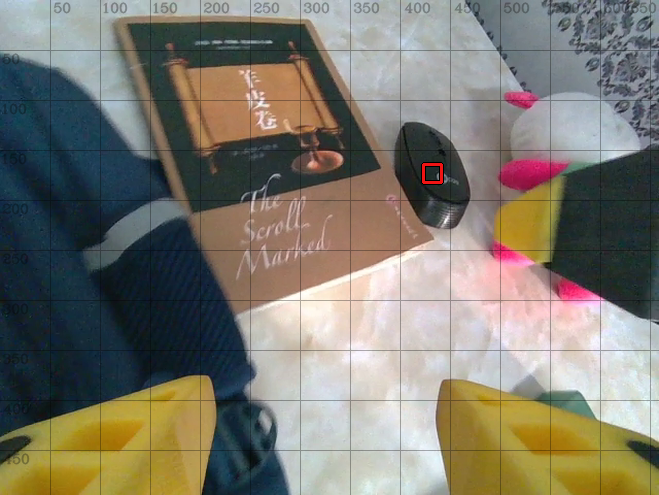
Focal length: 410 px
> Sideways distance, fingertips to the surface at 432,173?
0.081 m to the right to line up with the surface at 432,173.
